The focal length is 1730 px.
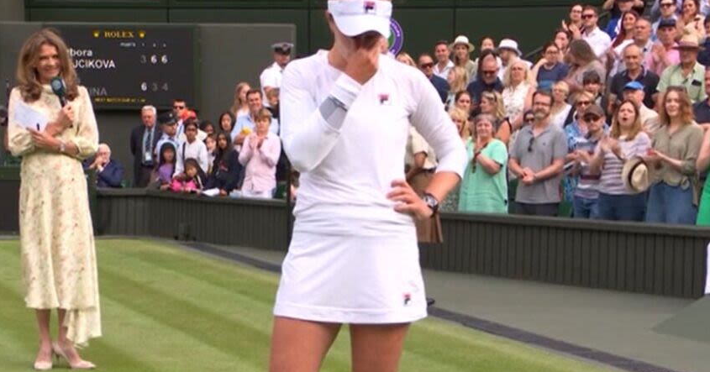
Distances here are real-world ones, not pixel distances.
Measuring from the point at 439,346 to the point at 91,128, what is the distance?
3.03 metres

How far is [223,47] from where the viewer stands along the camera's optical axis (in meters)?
26.0

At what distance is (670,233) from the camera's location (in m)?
14.7

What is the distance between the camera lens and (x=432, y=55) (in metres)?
25.8

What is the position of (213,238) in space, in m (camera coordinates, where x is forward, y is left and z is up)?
(20.05, 1.64, -0.62)

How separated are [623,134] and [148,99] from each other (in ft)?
37.7

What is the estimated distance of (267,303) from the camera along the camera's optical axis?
44.7ft

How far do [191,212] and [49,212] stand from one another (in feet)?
35.7

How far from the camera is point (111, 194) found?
21.4m

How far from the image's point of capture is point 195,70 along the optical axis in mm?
25679

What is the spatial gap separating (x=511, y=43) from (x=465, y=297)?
20.0ft

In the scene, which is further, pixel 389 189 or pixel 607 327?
pixel 607 327

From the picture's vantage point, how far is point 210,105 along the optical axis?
2609 centimetres

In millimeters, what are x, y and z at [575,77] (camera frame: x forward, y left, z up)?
(19016, -2420, 1192)

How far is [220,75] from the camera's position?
26.0 m

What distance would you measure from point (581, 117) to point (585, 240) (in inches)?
49.8

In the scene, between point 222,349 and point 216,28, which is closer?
point 222,349

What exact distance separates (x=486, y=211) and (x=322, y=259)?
11.6 meters

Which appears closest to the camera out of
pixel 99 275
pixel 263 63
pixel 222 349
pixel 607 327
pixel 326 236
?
pixel 326 236

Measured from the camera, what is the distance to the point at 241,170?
67.3 ft

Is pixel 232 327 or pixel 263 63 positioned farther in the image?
pixel 263 63

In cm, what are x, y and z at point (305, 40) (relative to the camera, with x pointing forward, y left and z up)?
(2739, 79, 231)

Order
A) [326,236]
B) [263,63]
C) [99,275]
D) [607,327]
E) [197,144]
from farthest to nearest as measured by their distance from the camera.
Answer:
[263,63] → [197,144] → [99,275] → [607,327] → [326,236]
